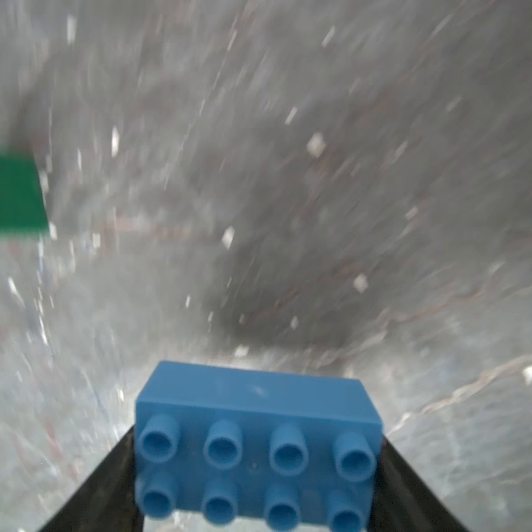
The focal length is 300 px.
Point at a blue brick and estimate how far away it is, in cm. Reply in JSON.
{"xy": [254, 444], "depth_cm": 7.3}
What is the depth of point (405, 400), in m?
0.13
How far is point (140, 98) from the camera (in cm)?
12.6
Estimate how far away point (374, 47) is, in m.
0.12
